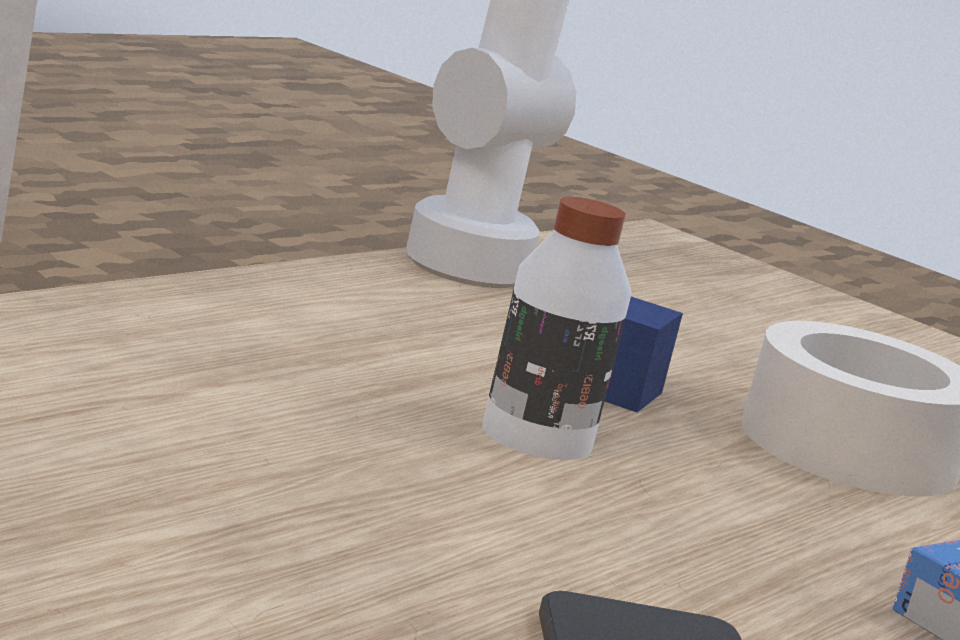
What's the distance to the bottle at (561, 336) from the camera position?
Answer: Approximately 0.83 meters
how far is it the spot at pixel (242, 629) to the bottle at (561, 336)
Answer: Approximately 0.25 meters
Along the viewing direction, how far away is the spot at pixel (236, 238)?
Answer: Approximately 4.34 meters
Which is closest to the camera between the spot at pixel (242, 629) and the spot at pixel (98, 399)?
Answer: The spot at pixel (242, 629)
